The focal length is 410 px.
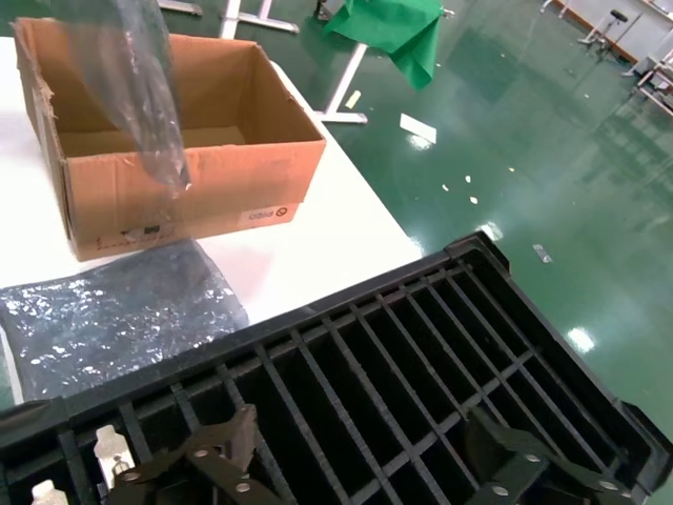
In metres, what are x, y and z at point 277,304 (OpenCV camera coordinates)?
(-0.085, 0.068, 0.569)

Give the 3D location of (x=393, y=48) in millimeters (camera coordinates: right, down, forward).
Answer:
(256, -959, 1905)

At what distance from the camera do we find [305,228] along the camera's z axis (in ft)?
2.213

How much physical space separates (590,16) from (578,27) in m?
0.372

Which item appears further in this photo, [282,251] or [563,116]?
[563,116]

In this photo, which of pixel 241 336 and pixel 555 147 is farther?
pixel 555 147

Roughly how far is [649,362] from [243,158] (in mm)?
2379

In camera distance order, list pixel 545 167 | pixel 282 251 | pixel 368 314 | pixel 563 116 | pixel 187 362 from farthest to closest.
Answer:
pixel 563 116
pixel 545 167
pixel 282 251
pixel 368 314
pixel 187 362

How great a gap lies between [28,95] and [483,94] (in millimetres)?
3499

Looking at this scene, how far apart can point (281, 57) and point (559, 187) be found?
81.63 inches

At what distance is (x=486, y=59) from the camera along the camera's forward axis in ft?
13.161

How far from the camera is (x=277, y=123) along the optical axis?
643 millimetres

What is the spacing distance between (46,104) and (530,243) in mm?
2308

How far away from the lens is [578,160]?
333.3cm

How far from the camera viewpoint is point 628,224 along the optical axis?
295.0 centimetres

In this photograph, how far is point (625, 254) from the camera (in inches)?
103.96

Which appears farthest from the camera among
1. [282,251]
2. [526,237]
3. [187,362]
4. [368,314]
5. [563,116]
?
[563,116]

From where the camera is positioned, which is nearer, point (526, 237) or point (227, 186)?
point (227, 186)

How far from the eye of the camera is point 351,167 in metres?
0.824

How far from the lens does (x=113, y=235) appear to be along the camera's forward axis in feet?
1.615

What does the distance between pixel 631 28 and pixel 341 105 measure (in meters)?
5.702

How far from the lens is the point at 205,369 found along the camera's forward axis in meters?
0.337

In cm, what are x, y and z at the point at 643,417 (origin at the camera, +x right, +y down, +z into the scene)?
(35.3, 18.8, 47.3)
